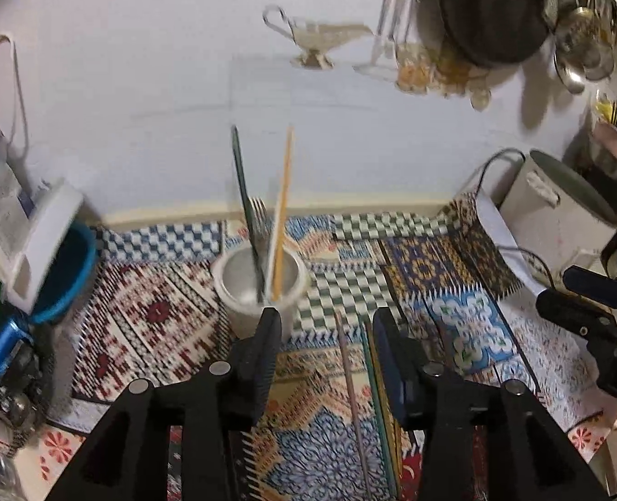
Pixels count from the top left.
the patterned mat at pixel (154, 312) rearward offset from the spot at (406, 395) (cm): 24.7
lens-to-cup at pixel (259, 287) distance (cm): 29.5
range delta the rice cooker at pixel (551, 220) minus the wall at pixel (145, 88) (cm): 7.6
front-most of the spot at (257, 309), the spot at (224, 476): spot at (224, 476)
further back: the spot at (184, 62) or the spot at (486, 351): spot at (486, 351)
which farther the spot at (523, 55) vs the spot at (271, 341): spot at (523, 55)
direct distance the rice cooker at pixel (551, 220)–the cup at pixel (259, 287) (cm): 45.9
